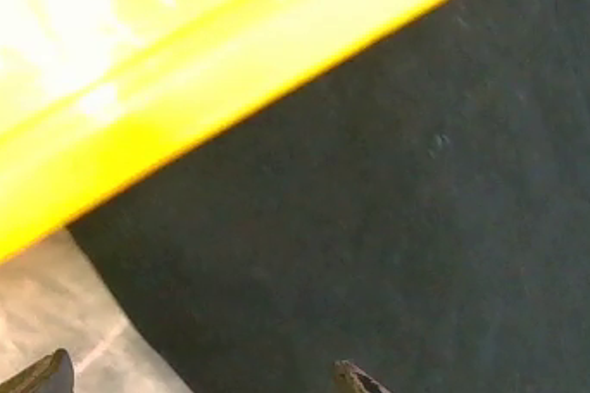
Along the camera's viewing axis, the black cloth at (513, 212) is 0.193 m out.
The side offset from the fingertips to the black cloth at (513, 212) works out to 0.088 m to the right.
